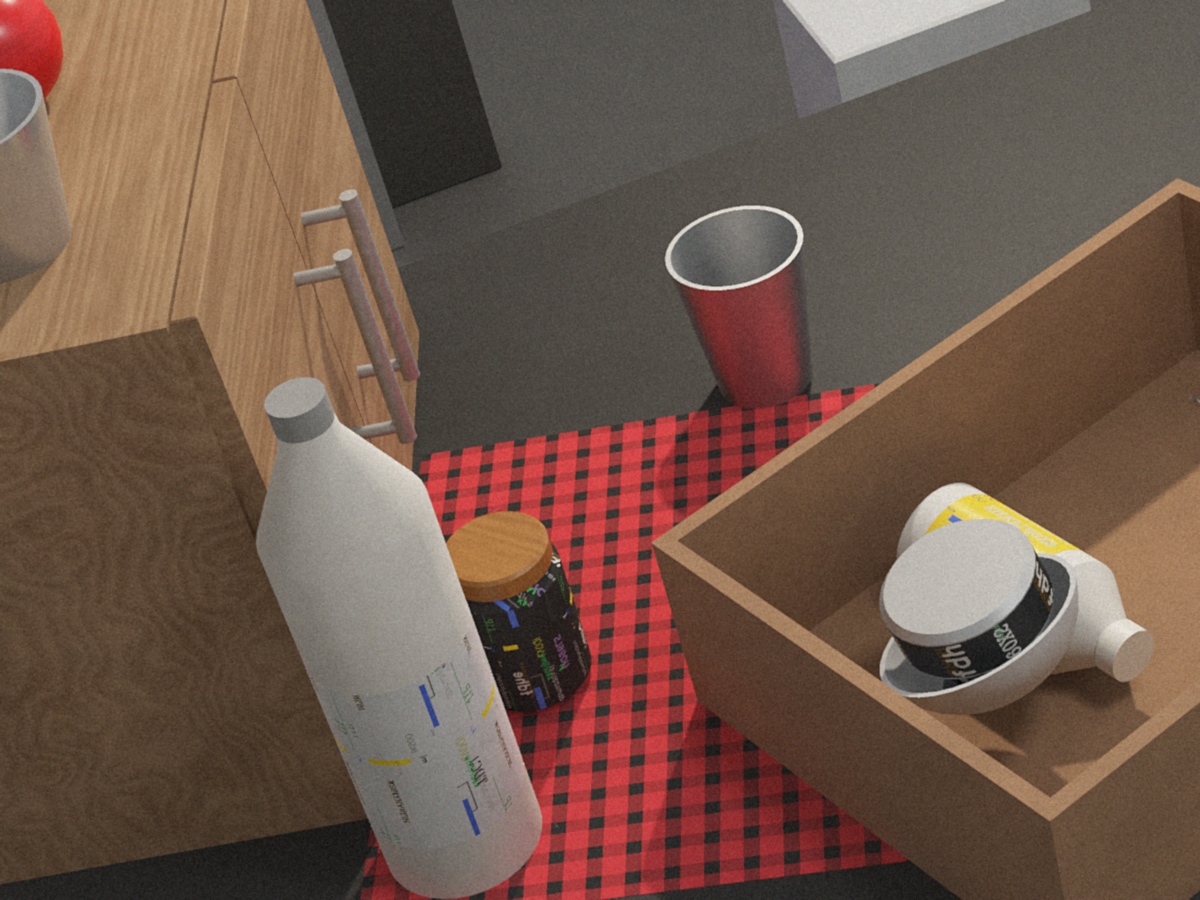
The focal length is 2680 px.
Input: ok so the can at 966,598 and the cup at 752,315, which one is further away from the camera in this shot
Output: The cup.
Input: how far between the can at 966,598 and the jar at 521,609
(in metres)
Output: Approx. 0.26 m.
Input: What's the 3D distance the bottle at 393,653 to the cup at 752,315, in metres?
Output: Approx. 0.41 m.
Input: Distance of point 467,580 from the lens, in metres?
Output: Approx. 1.46 m.
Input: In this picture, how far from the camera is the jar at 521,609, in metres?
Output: Approx. 1.47 m.
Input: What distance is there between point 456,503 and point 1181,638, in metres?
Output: Approx. 0.47 m.
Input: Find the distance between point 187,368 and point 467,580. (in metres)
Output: Approx. 0.24 m.
